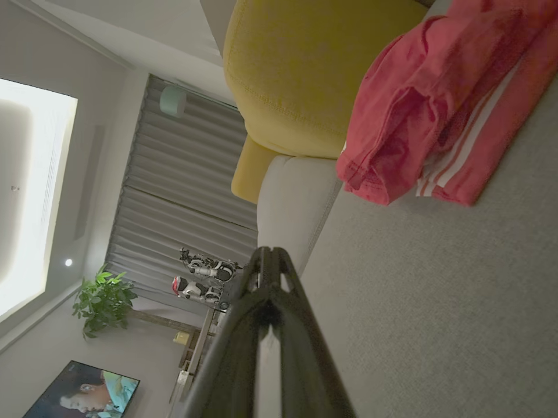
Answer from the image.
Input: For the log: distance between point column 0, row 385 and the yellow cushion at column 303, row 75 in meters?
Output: 3.39m
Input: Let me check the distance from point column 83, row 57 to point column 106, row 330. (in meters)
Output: 2.91m
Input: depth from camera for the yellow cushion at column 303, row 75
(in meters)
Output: 0.58m
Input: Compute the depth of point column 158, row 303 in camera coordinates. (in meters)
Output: 4.11m
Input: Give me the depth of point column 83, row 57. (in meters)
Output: 2.65m
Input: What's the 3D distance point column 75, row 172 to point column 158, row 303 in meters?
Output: 2.13m
